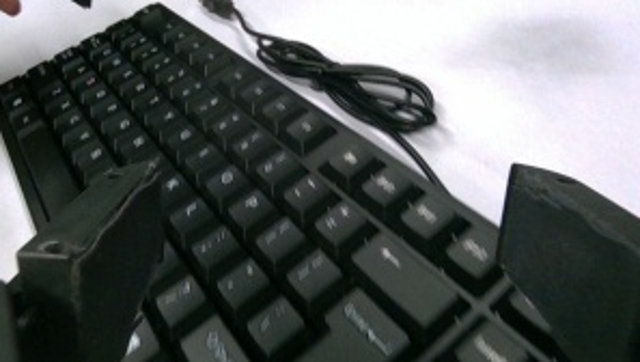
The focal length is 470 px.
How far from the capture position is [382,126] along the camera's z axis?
21.2 centimetres

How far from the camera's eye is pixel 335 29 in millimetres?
286

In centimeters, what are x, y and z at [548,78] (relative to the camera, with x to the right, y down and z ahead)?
(10.7, -4.8, 22.6)

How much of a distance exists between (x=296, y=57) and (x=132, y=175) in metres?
0.20

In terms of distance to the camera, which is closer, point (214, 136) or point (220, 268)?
point (220, 268)

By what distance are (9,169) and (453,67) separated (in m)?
0.24

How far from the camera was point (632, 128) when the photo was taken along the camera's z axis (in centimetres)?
19.8

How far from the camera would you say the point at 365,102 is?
22.2 centimetres

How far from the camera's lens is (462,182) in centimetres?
19.2

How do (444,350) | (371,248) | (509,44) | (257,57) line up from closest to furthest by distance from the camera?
1. (444,350)
2. (371,248)
3. (509,44)
4. (257,57)

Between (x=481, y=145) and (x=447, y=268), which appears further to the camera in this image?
(x=481, y=145)

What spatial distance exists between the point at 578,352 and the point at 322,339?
0.07 metres

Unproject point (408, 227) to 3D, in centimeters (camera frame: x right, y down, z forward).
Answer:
(2.8, 1.5, 15.6)

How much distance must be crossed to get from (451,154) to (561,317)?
0.13m

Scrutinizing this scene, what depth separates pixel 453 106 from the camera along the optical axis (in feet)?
0.73

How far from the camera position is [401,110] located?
223 millimetres

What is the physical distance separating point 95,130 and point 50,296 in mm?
191

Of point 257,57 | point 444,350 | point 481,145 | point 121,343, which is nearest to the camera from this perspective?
point 121,343

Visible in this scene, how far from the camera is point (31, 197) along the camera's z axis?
20.5 cm

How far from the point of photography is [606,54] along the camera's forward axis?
0.756ft

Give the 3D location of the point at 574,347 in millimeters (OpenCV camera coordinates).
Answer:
(40, 26, 79)

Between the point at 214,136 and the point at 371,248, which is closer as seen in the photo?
the point at 371,248
